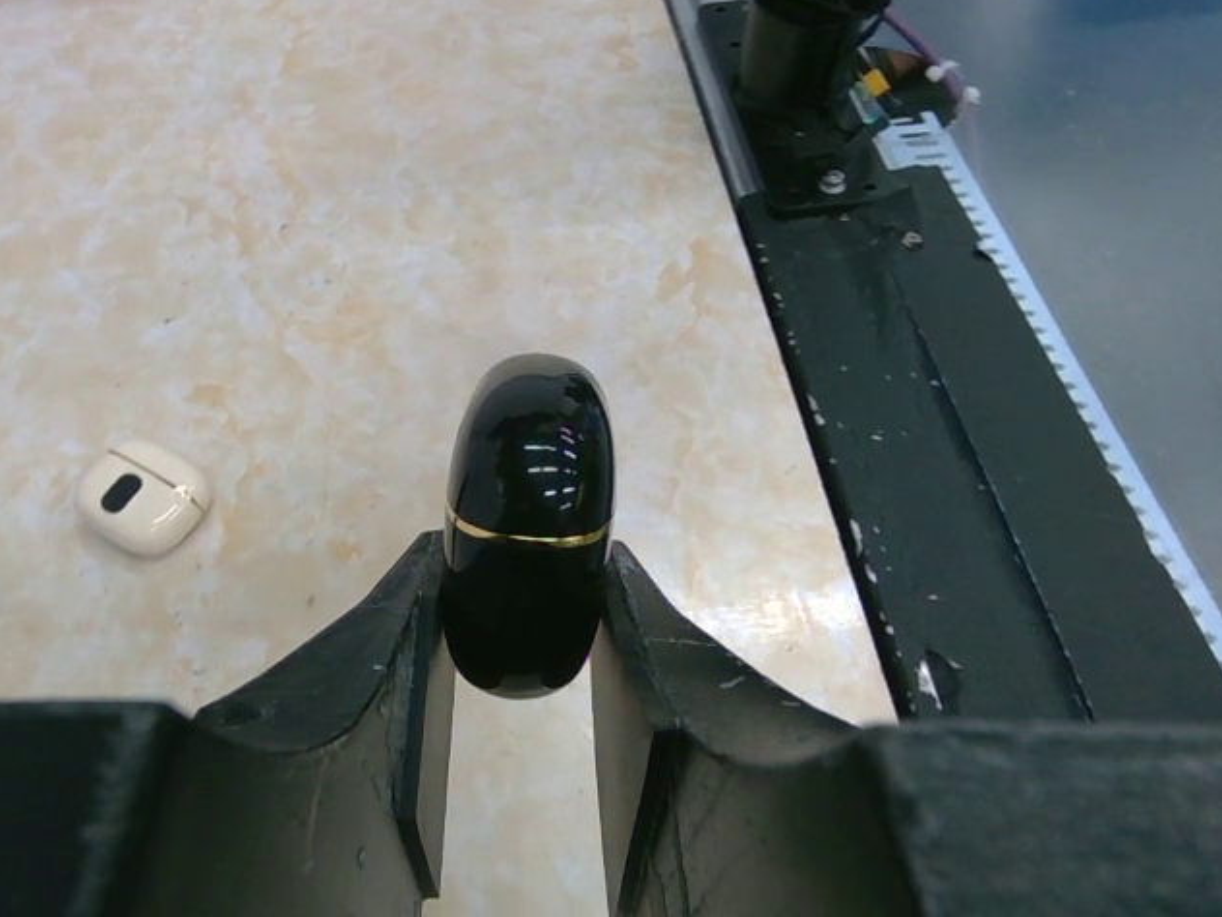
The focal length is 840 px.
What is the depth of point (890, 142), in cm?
47.6
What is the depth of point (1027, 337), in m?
0.393
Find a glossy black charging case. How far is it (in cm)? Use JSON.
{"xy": [532, 496], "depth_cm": 10.4}
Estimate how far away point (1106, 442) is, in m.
0.363
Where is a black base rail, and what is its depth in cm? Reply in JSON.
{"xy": [925, 376], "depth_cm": 38.8}
